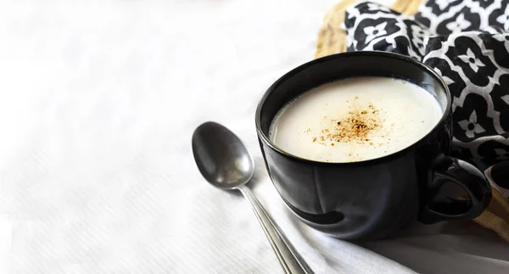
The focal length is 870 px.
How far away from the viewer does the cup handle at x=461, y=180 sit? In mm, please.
424 mm.

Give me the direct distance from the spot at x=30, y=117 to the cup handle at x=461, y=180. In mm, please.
370 mm.

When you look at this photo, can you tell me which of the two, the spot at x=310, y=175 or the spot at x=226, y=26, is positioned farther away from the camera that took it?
The spot at x=226, y=26.

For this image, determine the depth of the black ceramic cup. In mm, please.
421 mm.

